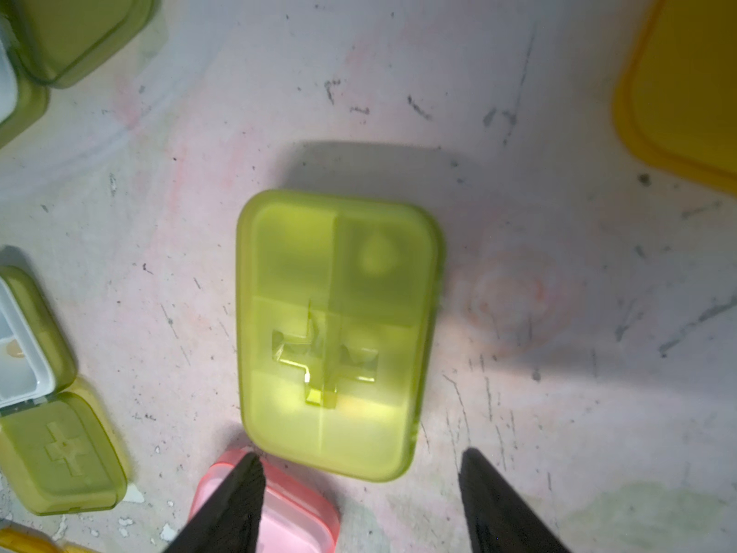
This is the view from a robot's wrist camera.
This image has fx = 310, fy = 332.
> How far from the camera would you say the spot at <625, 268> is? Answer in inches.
approximately 4.1 inches
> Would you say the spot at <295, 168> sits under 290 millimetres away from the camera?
yes
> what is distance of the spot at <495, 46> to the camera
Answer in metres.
approximately 0.098 metres
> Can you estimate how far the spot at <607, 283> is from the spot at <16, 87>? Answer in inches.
approximately 9.3 inches
